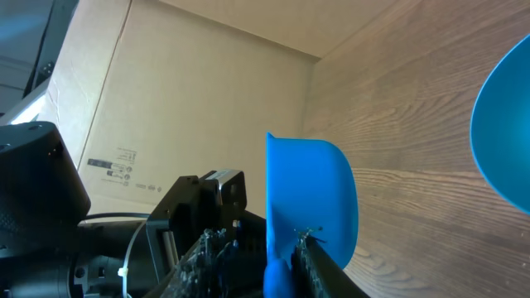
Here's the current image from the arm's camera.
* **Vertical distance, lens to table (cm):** 35.3
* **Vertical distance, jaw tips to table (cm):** 32.2
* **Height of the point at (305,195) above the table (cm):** 29.8
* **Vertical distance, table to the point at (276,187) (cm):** 31.2
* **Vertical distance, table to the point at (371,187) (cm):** 0.0
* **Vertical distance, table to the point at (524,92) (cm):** 6.7
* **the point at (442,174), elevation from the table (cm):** 0.0
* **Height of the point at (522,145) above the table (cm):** 5.5
